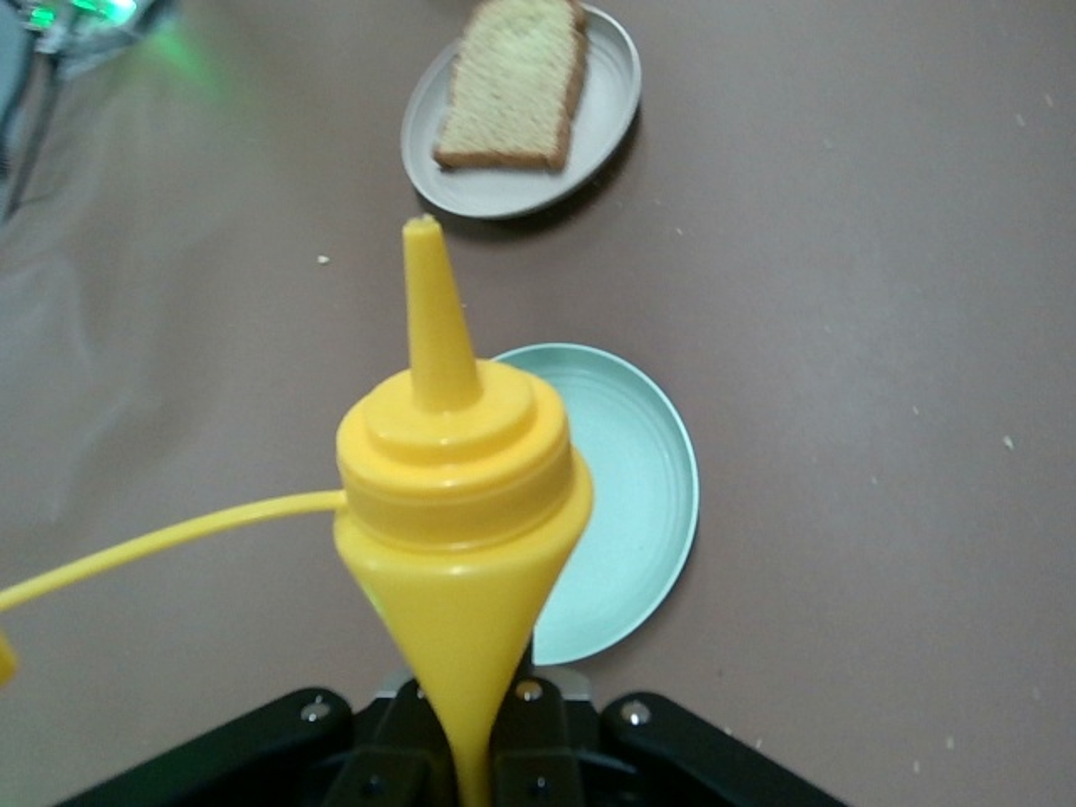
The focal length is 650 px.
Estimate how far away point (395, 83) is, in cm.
60.3
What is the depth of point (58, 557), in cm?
57.0
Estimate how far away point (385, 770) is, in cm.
8.9
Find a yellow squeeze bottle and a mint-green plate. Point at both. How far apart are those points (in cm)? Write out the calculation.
Yellow squeeze bottle: pixel (461, 522), depth ~ 9.1 cm
Mint-green plate: pixel (629, 432), depth ~ 40.8 cm
Difference in the image plane ~ 6.6 cm
Depth difference = 40.8 - 9.1 = 31.7 cm
Straight-line distance = sqrt(difference in the image plane**2 + depth difference**2) = sqrt(6.6**2 + 31.7**2) = 32.4 cm
